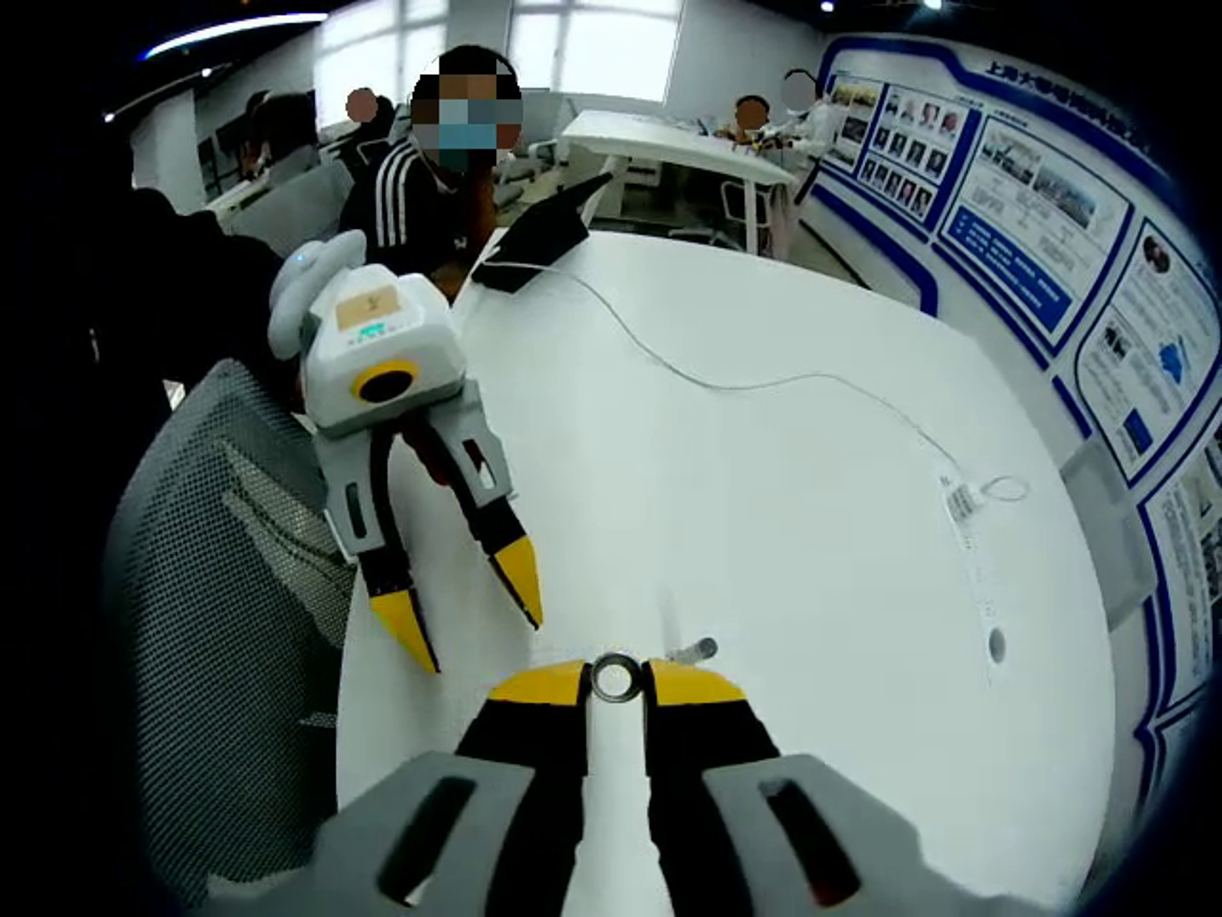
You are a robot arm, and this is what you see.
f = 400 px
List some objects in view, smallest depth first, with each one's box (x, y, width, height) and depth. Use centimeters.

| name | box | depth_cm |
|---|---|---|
| white desk | [338, 233, 777, 682] | 31.2 |
| white desk | [563, 111, 233, 143] | 142.5 |

